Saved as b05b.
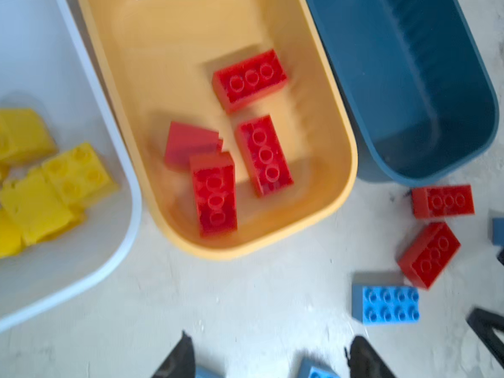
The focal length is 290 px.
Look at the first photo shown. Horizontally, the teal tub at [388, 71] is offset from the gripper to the right.
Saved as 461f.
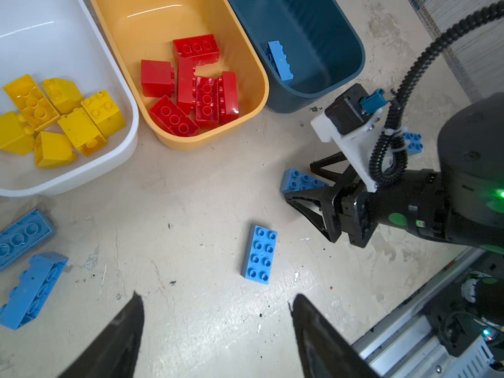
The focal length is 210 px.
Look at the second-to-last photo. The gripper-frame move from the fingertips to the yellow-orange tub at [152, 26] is 107 mm left, 92 mm up and 220 mm forward.
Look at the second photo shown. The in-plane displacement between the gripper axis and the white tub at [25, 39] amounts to 260 mm left and 122 mm up.
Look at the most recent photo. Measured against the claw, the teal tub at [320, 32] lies right.
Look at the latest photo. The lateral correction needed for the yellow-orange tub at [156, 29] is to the left.
